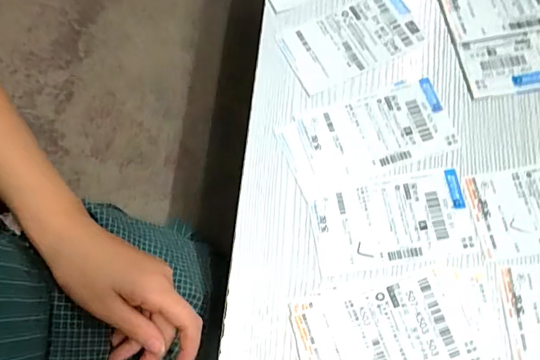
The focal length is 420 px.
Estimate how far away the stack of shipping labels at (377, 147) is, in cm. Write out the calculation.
Opposite edges: (288, 165), (442, 106)
Real size ≈ 14.6 cm
Apparent size = √((442 − 288)² + (165 − 106)²) = 165 px
Distance = focal length × real size ÷ apparent size = 420 × 14.6 ÷ 165 = 37.2 cm
